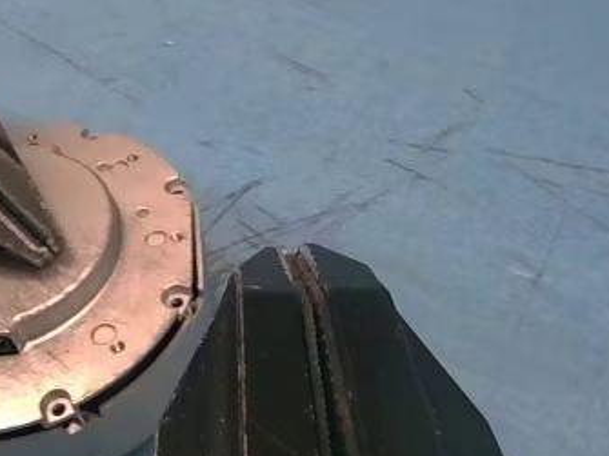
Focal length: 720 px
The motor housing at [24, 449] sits 14.7 centimeters from the camera.
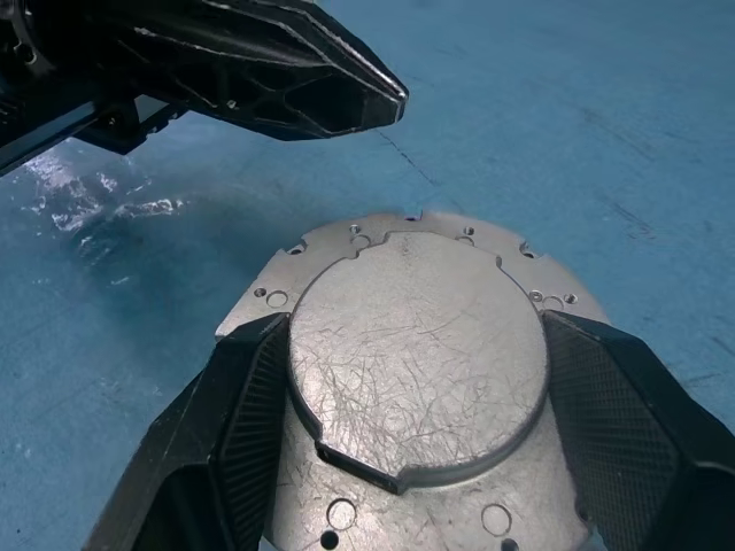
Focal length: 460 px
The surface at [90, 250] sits 17.1 centimeters from the camera.
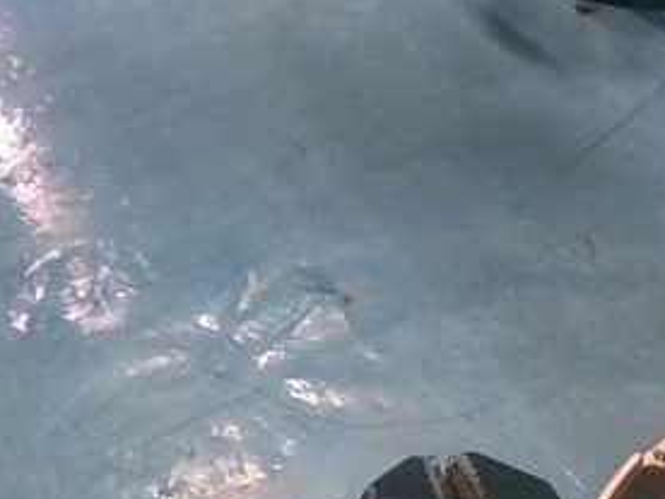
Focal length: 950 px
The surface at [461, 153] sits 26.6 centimeters from the camera.
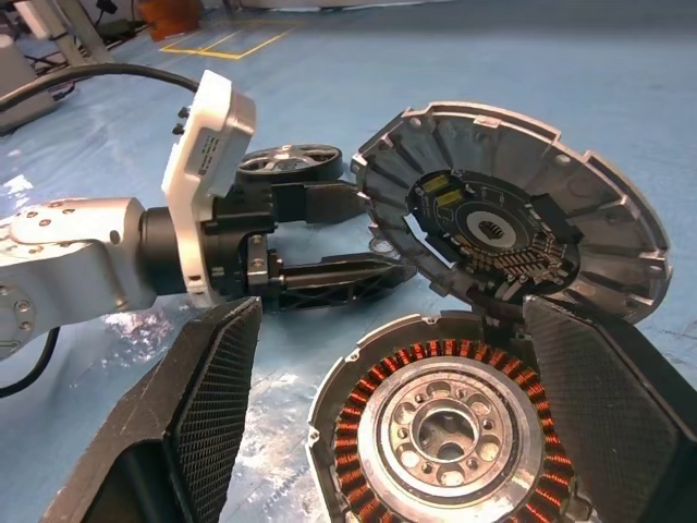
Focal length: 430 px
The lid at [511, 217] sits 12.1 centimeters from the camera.
